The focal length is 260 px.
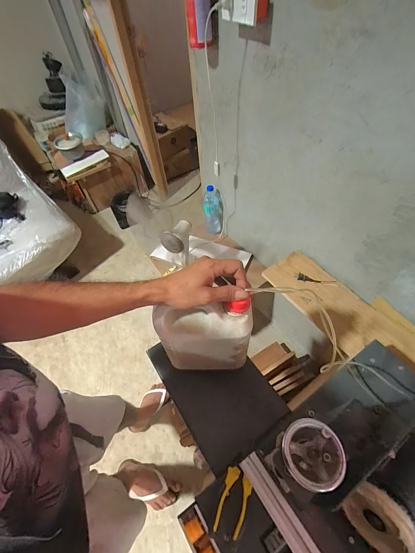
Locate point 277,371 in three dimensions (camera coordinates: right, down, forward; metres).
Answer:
(0.322, 0.433, 1.175)

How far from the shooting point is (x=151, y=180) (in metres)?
2.08

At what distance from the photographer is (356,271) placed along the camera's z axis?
0.82 metres

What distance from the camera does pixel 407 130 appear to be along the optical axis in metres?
0.53

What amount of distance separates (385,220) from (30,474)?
84.4 centimetres

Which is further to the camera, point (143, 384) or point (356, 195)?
point (143, 384)

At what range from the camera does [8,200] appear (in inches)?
60.48

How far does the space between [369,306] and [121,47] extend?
154.2cm

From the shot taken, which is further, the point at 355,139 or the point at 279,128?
the point at 279,128

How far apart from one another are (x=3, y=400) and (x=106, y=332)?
132.4 cm

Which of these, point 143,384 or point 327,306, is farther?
point 143,384

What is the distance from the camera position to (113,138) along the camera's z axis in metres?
1.98

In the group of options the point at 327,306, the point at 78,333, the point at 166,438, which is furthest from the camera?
the point at 78,333

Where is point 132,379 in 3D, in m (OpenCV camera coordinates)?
(-0.396, 0.540, 1.348)

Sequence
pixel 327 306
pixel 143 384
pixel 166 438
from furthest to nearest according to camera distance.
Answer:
pixel 143 384, pixel 166 438, pixel 327 306

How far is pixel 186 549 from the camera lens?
3.125 ft

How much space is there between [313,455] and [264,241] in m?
0.96

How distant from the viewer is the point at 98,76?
1.68m

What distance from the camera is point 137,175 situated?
204.0 cm

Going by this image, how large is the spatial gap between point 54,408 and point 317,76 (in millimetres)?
902

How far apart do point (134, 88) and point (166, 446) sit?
1.79 metres

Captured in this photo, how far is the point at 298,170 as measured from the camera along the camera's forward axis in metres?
0.87

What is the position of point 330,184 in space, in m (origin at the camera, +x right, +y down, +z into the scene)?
(0.368, -0.274, 0.765)
